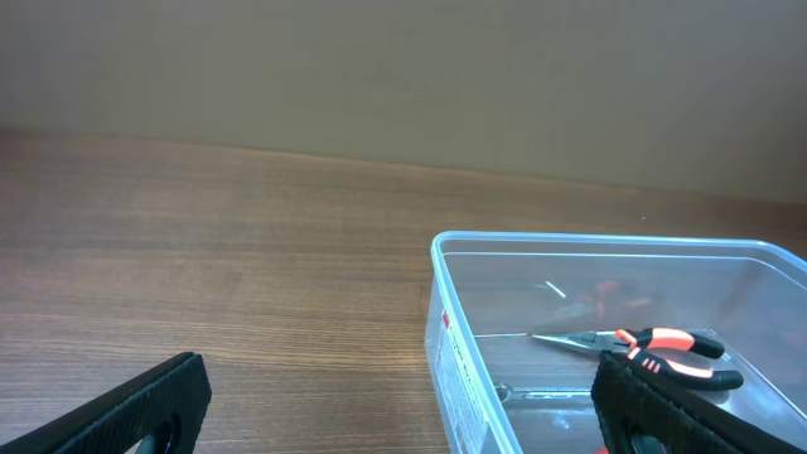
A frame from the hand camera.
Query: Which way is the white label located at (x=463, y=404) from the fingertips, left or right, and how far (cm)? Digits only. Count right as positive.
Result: 3.4
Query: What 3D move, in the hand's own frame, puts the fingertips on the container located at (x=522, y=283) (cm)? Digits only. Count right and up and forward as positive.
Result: [9.5, -11.1, 20.4]
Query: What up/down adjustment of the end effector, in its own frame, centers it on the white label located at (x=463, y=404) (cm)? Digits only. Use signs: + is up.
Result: -11.4
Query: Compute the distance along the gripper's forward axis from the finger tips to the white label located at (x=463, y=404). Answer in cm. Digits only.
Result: 8.9
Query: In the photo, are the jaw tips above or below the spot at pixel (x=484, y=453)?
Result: above
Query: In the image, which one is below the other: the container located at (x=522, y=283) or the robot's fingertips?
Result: the robot's fingertips
